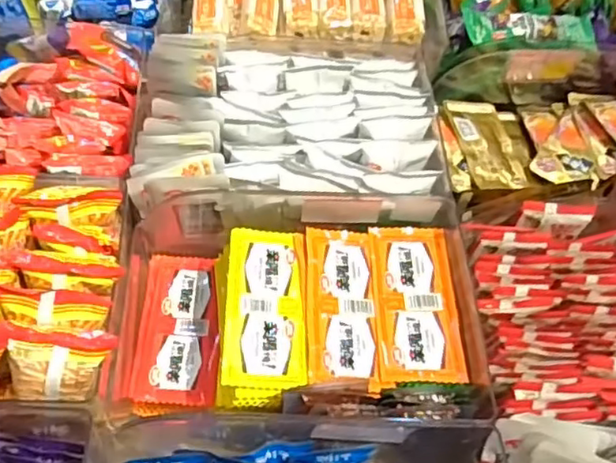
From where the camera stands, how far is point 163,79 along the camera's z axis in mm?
604

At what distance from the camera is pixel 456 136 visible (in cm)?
66.3

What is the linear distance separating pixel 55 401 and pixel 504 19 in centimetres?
59.9

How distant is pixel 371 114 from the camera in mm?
619

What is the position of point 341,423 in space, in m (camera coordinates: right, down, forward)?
(0.024, 0.140, 0.454)

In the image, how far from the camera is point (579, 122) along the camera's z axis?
0.69 metres

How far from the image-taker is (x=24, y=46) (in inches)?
25.89

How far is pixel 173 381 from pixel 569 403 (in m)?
0.31

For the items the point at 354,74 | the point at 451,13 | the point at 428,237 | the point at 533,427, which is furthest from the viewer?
the point at 451,13

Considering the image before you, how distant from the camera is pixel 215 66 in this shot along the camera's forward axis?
608mm

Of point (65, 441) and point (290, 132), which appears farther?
point (290, 132)

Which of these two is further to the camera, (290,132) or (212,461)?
(290,132)

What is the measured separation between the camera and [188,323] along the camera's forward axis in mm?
563

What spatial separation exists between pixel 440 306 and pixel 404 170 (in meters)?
0.14

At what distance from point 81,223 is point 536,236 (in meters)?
0.39

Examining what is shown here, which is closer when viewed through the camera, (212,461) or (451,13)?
(212,461)

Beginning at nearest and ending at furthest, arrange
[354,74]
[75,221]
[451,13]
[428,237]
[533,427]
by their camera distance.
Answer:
[533,427] → [75,221] → [428,237] → [354,74] → [451,13]

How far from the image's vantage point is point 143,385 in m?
0.53

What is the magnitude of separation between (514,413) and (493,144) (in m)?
0.32

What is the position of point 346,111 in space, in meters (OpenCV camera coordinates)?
(0.037, -0.119, 0.612)

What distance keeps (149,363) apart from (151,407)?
40 mm

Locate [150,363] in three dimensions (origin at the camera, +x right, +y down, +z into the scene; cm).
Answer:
(-14.0, 11.8, 54.0)

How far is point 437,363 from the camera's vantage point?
0.50 meters
